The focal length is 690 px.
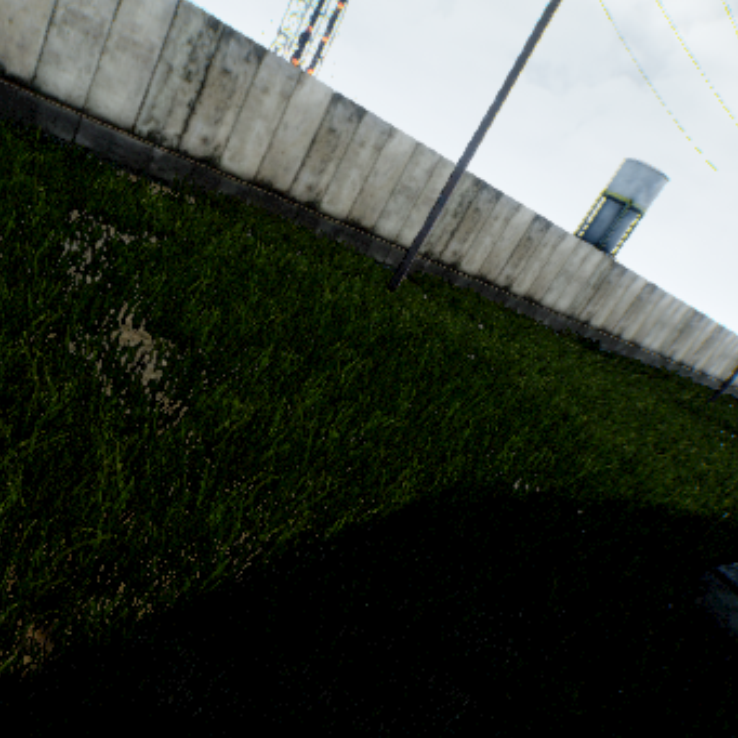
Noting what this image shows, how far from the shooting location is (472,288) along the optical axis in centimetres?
2673

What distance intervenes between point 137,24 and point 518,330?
48.8ft

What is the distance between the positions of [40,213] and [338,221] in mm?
12876

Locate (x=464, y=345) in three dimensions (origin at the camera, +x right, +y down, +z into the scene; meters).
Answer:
(2.03, -0.48, 16.62)

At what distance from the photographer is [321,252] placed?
18098 mm

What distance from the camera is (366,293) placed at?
1534 cm

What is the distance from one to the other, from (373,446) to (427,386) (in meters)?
3.95

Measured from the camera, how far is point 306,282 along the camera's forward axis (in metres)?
12.5

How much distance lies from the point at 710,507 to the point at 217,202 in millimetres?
12264

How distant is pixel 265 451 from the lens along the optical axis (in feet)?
19.7

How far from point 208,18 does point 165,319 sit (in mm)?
10698

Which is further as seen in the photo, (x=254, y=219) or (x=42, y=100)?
(x=254, y=219)

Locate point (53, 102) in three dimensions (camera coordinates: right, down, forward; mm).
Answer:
(-6711, -5585, 14240)

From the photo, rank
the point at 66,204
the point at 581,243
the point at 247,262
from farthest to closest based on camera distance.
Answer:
the point at 581,243 → the point at 247,262 → the point at 66,204

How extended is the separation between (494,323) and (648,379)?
1336 cm

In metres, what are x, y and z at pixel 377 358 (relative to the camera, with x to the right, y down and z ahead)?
(0.05, -0.14, 11.19)

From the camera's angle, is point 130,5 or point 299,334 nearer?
point 299,334

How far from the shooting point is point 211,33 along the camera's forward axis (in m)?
15.8

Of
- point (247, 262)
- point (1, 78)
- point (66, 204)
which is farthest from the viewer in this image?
point (1, 78)

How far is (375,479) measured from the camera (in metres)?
6.67

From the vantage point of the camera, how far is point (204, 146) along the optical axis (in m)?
17.1

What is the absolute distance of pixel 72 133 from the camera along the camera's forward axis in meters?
14.8

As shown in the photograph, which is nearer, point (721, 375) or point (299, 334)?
point (299, 334)
